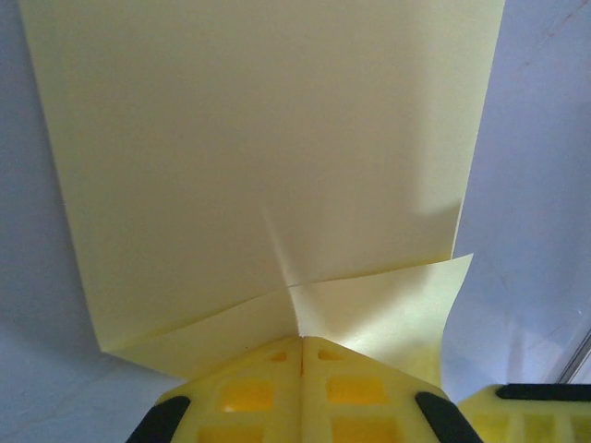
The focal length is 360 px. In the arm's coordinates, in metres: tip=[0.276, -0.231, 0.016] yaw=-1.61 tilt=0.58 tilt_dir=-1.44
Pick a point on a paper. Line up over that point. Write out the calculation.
Paper: pixel (251, 149)
Spot straight below the gripper: (299, 353)
Offset right in the picture ≈ -0.010 m
Offset up in the picture ≈ 0.054 m
Picture right, in the arm's axes = (cos(yaw), sin(yaw)) = (cos(-1.61), sin(-1.61)) = (-0.039, -0.999)
Picture up, in the arm's axes = (-sin(yaw), cos(yaw)) = (0.999, -0.039)
Move = offset right × picture right + offset up × picture up = -0.010 × (-0.039, -0.999) + 0.054 × (0.999, -0.039) = (0.054, 0.008) m
Target = tip + move = (0.276, -0.231) + (0.054, 0.008) = (0.330, -0.223) m
Length of the move = √(0.054² + 0.008²) = 0.055 m
Lined up to begin with (within 0.02 m)? 0.055 ≥ 0.02, so no
